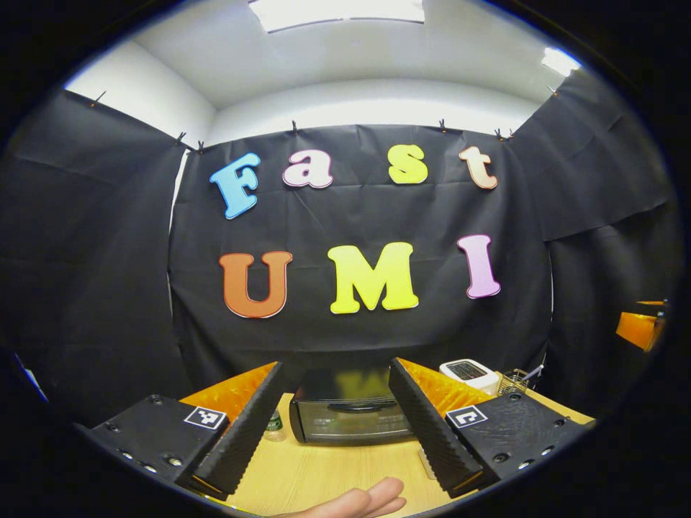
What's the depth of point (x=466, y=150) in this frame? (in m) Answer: 0.928
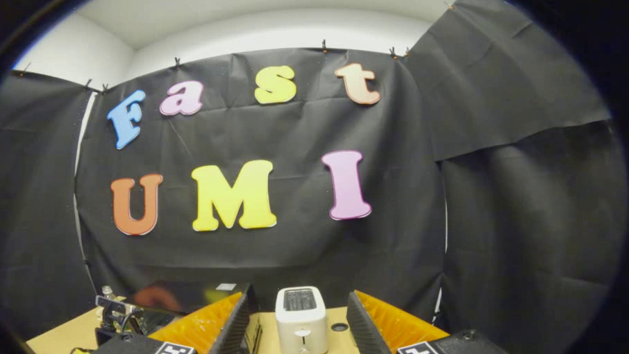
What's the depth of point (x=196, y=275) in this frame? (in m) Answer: 0.743
